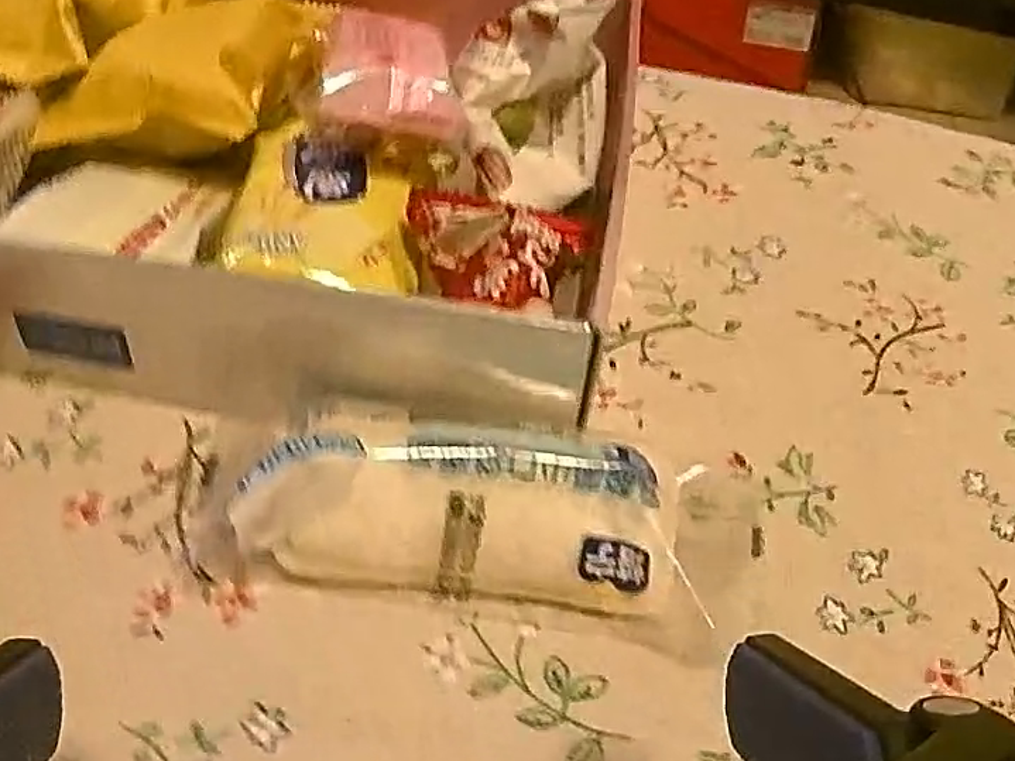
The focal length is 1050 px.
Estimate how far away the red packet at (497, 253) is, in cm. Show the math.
Actual span ≈ 4.0 cm
Endpoints: (418, 239), (568, 266)
Apparent span = √((568 − 418)² + (266 − 239)²) = 152 px
Distance = focal length × actual span / apparent span = 1050 × 4.0 / 152 = 27.6 cm
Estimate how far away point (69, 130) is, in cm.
29.9
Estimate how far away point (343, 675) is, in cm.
21.1
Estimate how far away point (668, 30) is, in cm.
101.1
